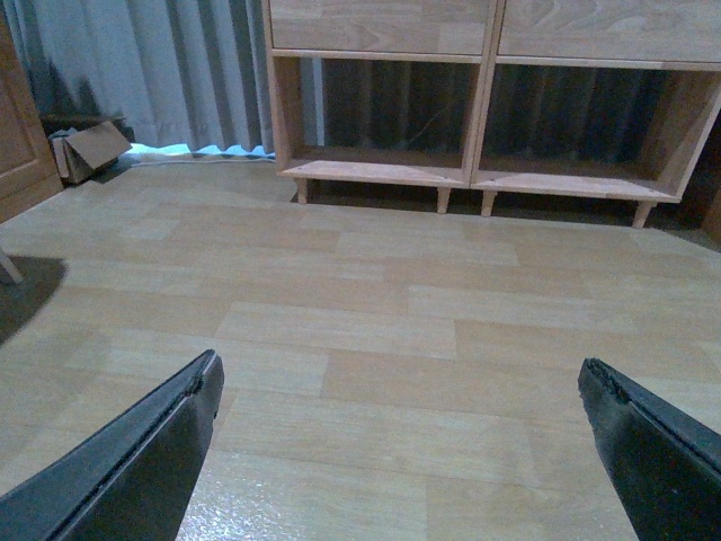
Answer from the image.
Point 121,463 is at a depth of 6.7 centimeters.
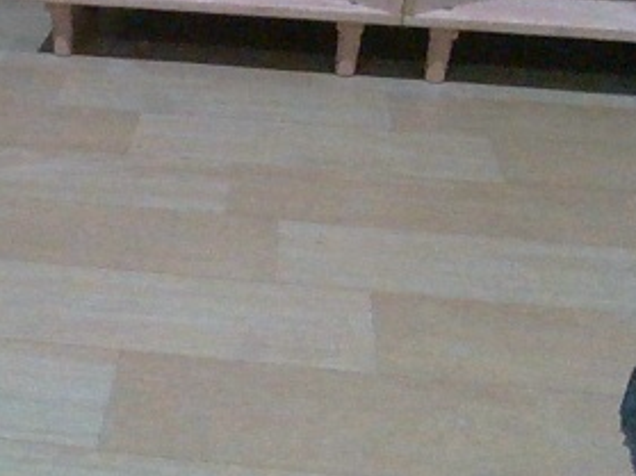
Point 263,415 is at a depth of 82.0 centimeters.
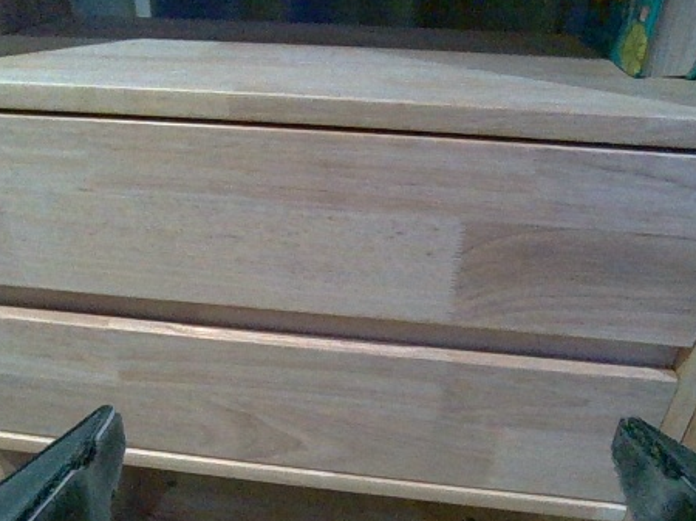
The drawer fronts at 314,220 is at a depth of 40.0 centimeters.
